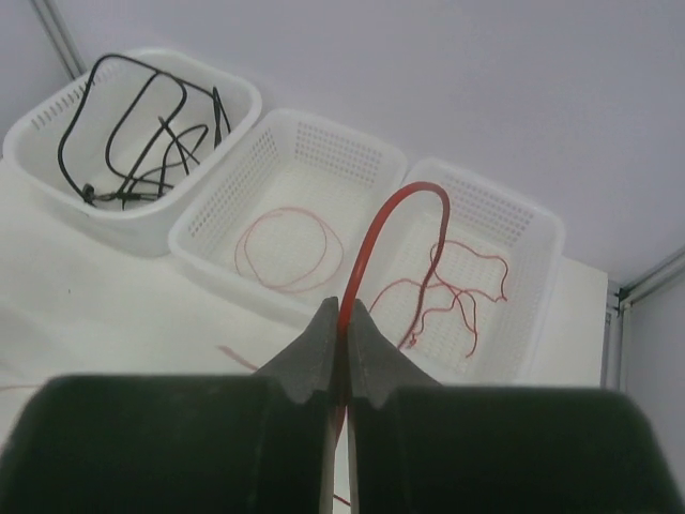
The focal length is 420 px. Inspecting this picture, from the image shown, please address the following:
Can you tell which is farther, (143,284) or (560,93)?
(143,284)

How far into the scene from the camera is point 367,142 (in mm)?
732

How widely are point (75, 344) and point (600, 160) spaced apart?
80.8 cm

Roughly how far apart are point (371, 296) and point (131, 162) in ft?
1.688

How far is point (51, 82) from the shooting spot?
859 mm

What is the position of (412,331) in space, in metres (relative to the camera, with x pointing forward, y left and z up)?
(0.648, -0.107, -0.107)

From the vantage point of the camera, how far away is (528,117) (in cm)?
59.6

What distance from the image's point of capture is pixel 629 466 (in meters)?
0.030

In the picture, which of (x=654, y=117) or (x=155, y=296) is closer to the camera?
(x=654, y=117)

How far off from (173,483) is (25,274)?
0.783 meters

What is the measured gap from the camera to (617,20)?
47.0 centimetres

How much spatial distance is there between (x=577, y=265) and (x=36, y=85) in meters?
1.113

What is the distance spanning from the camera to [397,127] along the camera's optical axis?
699 mm

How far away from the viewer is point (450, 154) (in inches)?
27.51

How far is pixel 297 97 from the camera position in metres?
0.730

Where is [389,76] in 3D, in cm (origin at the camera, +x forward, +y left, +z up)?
(63.2, -6.9, 28.3)

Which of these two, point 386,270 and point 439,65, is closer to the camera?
point 439,65
